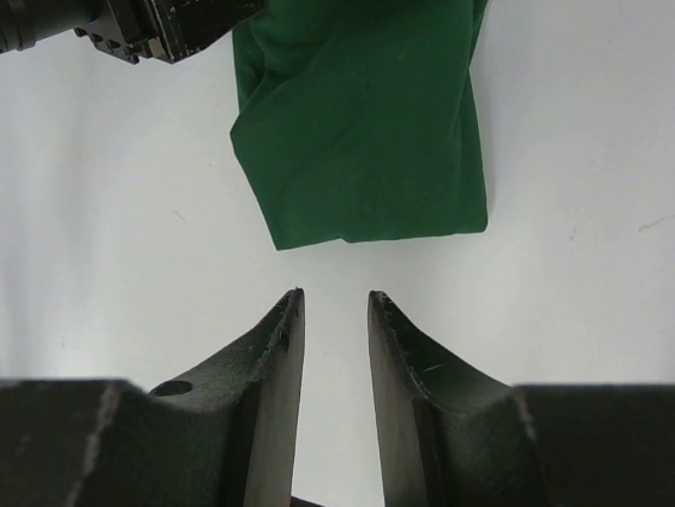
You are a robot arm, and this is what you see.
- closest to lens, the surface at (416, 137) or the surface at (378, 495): the surface at (416, 137)
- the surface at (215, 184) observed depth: 36.9 centimetres
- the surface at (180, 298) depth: 41.5 centimetres
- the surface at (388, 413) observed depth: 8.9 centimetres
